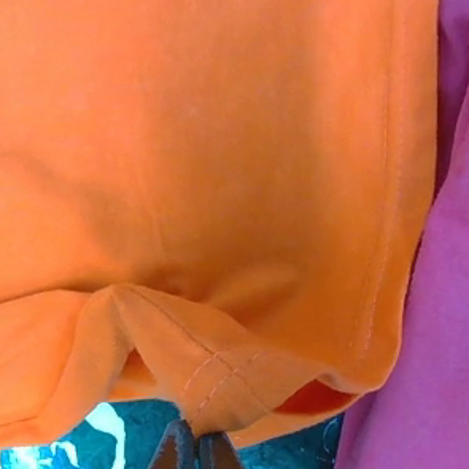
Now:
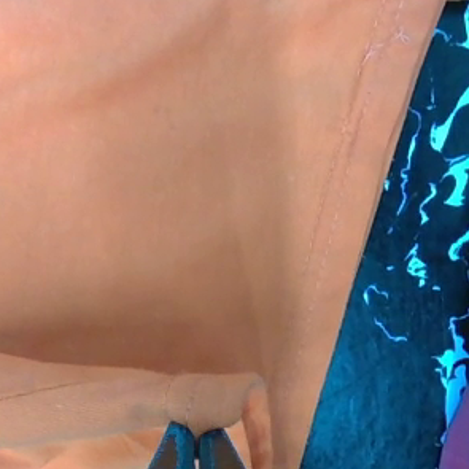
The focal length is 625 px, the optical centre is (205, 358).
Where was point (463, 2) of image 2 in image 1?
out of view
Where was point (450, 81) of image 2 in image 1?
out of view
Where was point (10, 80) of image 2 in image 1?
out of view
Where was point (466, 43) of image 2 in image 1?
out of view
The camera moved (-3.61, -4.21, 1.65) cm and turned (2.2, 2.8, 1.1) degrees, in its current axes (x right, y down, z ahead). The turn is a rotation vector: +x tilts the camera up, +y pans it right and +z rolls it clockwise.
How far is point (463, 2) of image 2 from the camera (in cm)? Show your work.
In image 1: out of view, so can't triangulate
Estimated depth ≈ 20.3 cm
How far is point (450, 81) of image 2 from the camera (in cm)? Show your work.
In image 1: out of view, so can't triangulate
Estimated depth ≈ 20.6 cm
